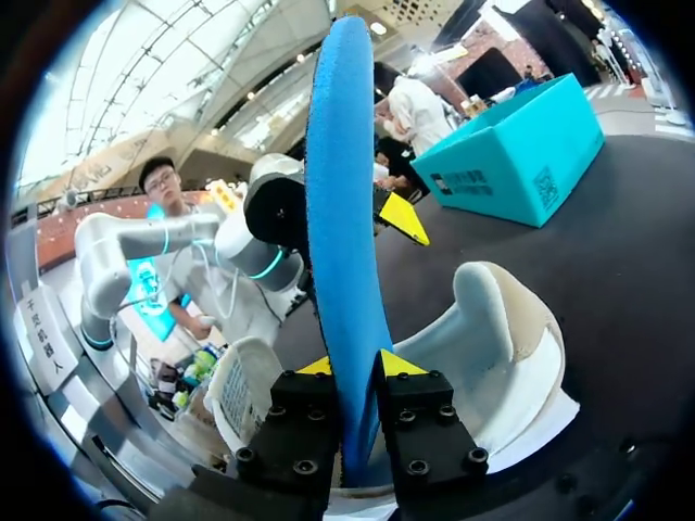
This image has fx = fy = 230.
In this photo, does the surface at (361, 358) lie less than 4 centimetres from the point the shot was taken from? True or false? false
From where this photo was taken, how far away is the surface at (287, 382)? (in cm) 7.5 centimetres
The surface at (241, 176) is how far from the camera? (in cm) 561.2 centimetres
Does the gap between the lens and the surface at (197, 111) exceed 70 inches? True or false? true
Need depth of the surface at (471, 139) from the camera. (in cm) 23.9 centimetres
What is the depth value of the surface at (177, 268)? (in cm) 69.2 centimetres
